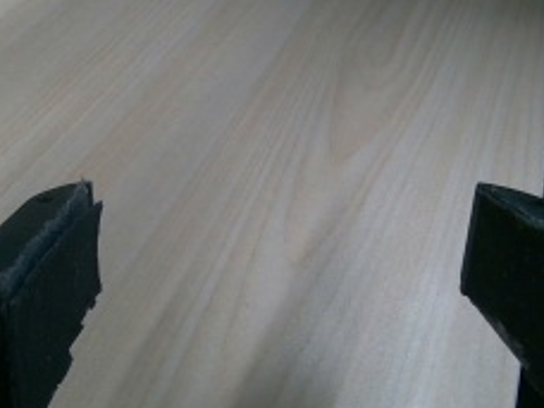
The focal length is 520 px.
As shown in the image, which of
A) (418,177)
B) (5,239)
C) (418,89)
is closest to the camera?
(5,239)

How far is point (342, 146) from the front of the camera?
0.577ft

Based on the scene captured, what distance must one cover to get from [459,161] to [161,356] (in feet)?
0.40

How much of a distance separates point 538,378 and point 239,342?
0.07 metres

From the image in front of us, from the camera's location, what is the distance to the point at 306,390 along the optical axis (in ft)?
0.43

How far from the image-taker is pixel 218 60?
18.4cm

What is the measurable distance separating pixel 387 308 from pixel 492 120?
0.09 meters

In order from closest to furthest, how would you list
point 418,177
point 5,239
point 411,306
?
point 5,239, point 411,306, point 418,177

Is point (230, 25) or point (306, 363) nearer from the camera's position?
point (306, 363)

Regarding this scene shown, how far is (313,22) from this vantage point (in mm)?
207

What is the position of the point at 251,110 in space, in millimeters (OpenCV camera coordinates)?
(-7, -32, 175)

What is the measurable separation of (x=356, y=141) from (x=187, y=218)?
6.6 centimetres

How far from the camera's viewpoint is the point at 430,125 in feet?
0.63

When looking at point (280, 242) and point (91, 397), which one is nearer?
point (91, 397)

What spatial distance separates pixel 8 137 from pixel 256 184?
76 millimetres

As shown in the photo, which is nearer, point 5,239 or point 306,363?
point 5,239

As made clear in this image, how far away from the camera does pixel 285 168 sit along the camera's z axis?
0.544 feet

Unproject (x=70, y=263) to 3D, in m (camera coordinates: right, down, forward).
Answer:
(-0.032, 0.010, 0.082)

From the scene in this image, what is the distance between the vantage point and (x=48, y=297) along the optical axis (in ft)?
0.24

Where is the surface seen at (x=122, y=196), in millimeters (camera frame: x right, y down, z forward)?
(-43, -2, 147)

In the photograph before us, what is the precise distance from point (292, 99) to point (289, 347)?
0.09 m

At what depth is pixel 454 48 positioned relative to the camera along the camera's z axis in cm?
21.8

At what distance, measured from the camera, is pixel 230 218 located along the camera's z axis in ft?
0.50
